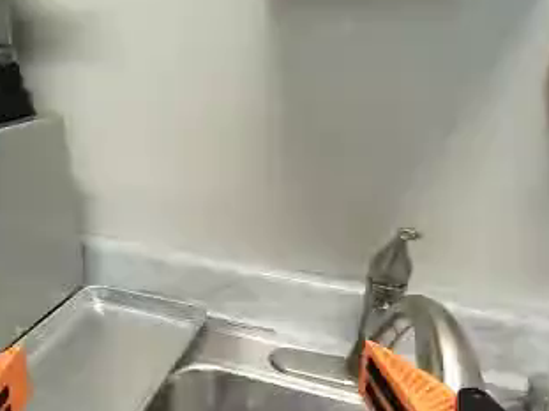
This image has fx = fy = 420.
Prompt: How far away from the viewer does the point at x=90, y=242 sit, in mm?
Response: Close to 706 mm.

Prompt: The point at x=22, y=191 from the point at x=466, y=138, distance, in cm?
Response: It's about 57.0 cm.

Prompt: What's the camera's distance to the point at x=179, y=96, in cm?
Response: 61.9 cm.

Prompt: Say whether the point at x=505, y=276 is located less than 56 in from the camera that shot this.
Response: yes

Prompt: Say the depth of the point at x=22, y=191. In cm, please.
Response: About 51.9 cm.

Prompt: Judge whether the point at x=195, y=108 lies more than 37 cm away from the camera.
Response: yes

